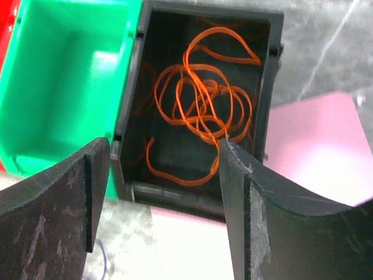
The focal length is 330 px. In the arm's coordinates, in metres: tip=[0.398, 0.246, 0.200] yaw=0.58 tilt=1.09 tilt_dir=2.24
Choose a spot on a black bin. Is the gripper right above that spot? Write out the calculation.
Black bin: at (213, 8)
Spot straight below the gripper: (204, 163)
Error right in the picture ≈ 0.018 m
Error up in the picture ≈ 0.124 m
Picture right, in the arm's axes = (cos(yaw), sin(yaw)) = (cos(0.58), sin(0.58)) = (0.836, 0.548)
Picture up, in the arm's axes = (-sin(yaw), cos(yaw)) = (-0.548, 0.836)
Move = error right · picture right + error up · picture up = 0.018 · (0.836, 0.548) + 0.124 · (-0.548, 0.836) = (-0.053, 0.114) m
Goal = tip + move = (0.398, 0.246) + (-0.053, 0.114) = (0.345, 0.360) m
Length of the move = √((-0.053)² + 0.114²) = 0.126 m
Lined up (within 0.02 m)? 0.126 ≥ 0.02, so no
